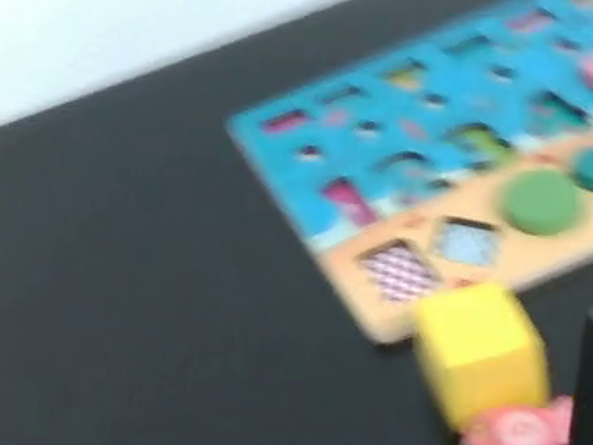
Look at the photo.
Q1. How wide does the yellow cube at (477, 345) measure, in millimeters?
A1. 48

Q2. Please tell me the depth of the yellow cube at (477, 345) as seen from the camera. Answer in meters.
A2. 0.388

